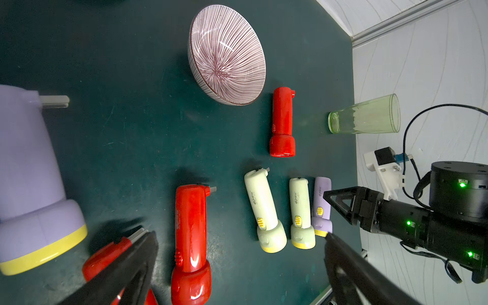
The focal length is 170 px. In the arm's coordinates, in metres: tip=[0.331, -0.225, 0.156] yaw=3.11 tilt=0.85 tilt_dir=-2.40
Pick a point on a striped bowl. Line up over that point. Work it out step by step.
Striped bowl: pixel (226, 55)
Going straight down, the gripper lands at: (166, 200)
Error right in the image ≈ 0.070 m
Error up in the image ≈ 0.186 m
Image right, in the arm's axes = (cos(yaw), sin(yaw)) = (cos(3.11), sin(3.11)) = (-1.000, 0.032)
Image up, in the arm's axes = (-sin(yaw), cos(yaw)) = (-0.032, -1.000)
Move = error right × image right + error up × image up = 0.070 × (-1.000, 0.032) + 0.186 × (-0.032, -1.000) = (-0.076, -0.184) m
New position = tip + move = (0.331, -0.225) + (-0.076, -0.184) = (0.255, -0.409) m
Length of the move = √((-0.076)² + (-0.184)²) = 0.199 m
Lined up before moving (within 0.02 m)? 0.199 ≥ 0.02, so no
